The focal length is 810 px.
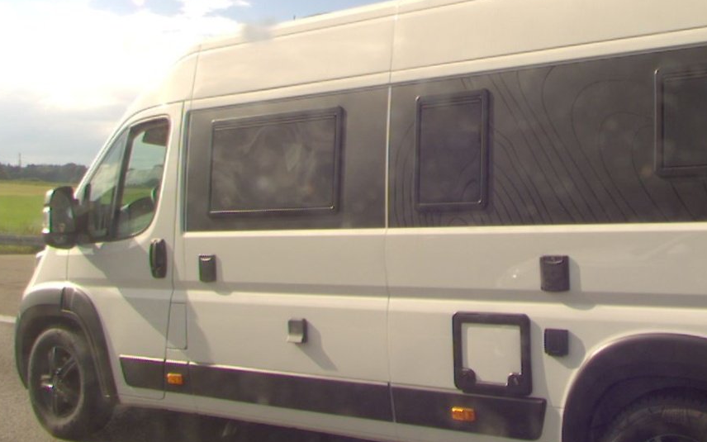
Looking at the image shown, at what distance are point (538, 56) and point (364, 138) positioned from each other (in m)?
0.96

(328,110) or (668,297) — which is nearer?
(668,297)

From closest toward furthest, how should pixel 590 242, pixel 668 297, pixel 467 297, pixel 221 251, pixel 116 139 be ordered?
1. pixel 668 297
2. pixel 590 242
3. pixel 467 297
4. pixel 221 251
5. pixel 116 139

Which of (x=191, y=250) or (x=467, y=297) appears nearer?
(x=467, y=297)

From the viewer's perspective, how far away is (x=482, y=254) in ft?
11.6

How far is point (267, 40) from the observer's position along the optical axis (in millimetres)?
4491

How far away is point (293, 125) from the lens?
4.21 m

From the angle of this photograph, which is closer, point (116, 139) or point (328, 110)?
point (328, 110)

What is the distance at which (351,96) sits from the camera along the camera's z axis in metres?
4.03

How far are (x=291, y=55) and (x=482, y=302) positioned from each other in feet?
5.57

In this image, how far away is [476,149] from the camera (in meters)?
3.96

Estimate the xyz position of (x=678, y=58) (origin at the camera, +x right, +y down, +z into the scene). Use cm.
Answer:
(124, -60, 297)

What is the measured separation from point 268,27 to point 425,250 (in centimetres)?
160

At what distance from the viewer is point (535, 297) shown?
3368mm

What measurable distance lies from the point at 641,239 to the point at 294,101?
200cm

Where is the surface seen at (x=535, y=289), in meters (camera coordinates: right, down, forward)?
(0.77, 0.28, 3.36)

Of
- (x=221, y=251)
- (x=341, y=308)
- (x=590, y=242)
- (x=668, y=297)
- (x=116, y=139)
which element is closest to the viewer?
(x=668, y=297)

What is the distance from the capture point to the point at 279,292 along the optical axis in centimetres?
428

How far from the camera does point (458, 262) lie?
11.8 ft

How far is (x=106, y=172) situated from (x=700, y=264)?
378 centimetres

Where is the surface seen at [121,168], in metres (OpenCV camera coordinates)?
(-1.40, -0.31, 5.18)

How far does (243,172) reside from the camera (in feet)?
16.4

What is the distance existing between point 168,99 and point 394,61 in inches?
65.0
